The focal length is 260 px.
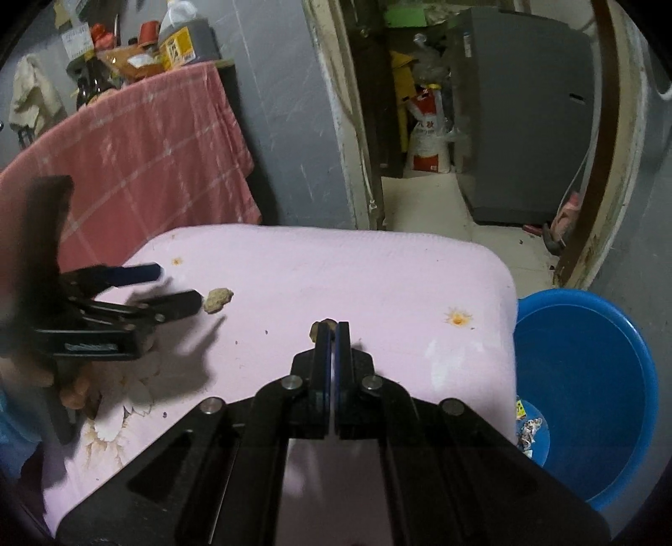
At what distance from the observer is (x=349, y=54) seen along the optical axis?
0.407 metres

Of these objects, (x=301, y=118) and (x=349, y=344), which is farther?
(x=301, y=118)

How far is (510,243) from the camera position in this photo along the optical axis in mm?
829

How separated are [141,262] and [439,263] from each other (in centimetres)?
33.2

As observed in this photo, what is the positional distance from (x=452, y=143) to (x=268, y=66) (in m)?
1.152

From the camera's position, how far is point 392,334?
0.473 ft

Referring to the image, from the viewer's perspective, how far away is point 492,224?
0.924 metres

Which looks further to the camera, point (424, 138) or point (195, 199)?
point (424, 138)

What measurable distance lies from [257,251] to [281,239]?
0.026 metres

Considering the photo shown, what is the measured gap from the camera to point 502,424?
9.1 centimetres

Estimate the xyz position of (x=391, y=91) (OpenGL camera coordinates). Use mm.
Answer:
(297, 864, -1036)

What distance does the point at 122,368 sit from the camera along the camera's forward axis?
157 mm

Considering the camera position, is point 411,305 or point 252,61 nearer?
point 411,305

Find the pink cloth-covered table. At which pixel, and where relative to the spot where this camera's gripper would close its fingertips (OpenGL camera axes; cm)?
(378,269), offset (3.4, 3.5, -5.9)

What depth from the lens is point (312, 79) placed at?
1.429 feet

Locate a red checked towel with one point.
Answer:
(139, 168)

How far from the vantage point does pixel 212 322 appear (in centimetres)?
18.8

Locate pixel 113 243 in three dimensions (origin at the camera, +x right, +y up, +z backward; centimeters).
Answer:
(-33.3, 3.6, -28.8)

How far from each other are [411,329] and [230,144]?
0.526m

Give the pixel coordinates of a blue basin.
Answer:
(588, 378)
